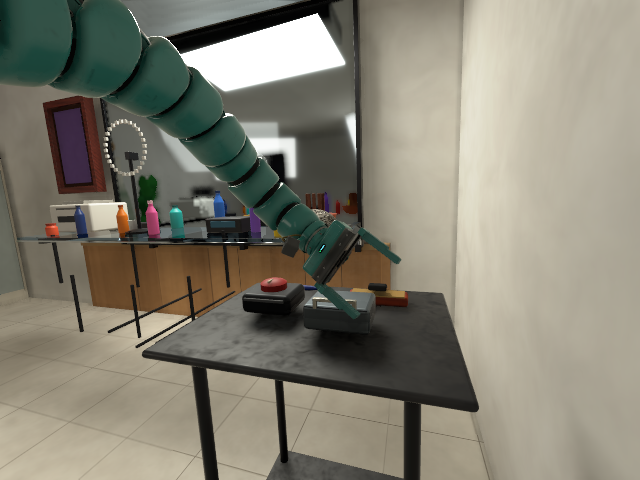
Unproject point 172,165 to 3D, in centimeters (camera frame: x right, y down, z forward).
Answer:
(-145.5, -73.5, 285.0)

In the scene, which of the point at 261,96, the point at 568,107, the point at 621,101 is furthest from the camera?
the point at 261,96

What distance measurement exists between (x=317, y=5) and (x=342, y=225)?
97.10 inches

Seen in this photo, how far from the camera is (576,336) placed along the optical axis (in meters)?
0.645

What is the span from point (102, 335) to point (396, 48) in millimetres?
3675

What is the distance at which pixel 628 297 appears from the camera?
49.2cm

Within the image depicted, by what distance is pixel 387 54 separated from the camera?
7.428 ft

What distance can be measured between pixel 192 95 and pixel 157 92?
47mm

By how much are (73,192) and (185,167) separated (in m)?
1.564

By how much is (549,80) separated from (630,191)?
0.462 metres

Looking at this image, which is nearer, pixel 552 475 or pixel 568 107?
pixel 568 107

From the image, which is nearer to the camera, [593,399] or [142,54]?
[142,54]

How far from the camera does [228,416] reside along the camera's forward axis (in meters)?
1.694

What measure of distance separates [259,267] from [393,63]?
6.893 feet

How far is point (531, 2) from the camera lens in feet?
2.947

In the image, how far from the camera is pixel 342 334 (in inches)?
24.46

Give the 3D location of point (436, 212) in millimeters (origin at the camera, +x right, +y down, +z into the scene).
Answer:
(943, -223, 2339)

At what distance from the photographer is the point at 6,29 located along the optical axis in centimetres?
20.7

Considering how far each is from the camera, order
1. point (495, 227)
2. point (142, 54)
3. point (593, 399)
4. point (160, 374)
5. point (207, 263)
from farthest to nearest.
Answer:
point (207, 263) > point (160, 374) > point (495, 227) > point (593, 399) > point (142, 54)

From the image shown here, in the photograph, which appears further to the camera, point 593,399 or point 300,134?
point 300,134

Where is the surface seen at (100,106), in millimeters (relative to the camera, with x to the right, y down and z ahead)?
(-2424, -1474, 3191)

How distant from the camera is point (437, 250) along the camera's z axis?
2.383 metres

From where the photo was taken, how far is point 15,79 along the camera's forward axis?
23.3 cm
